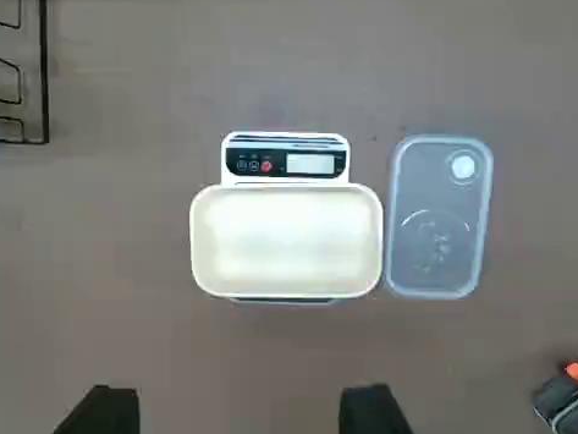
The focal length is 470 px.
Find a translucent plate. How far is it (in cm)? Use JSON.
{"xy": [440, 215], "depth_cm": 56.1}
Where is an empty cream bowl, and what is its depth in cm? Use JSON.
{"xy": [286, 241], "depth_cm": 54.3}
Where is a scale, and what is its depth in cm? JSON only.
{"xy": [286, 158], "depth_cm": 54.9}
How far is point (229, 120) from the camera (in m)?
0.563
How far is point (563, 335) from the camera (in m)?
0.575
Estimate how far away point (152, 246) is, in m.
0.599
